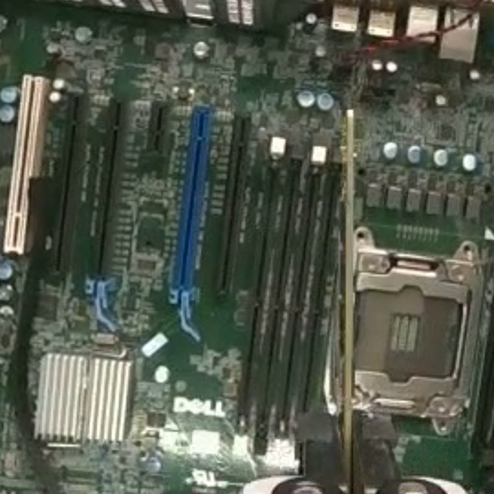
### After a horizontal flip of the picture, which one should I tell a viewer is the leftmost, the CPU socket at column 416, row 313 or the finned silver heatsink at column 83, row 392?
the CPU socket

### If the arm must stay on the far side of the finned silver heatsink at column 83, row 392 from the CPU socket at column 416, row 313, which side of the finned silver heatsink at column 83, row 392 should it be on, left or right?
left

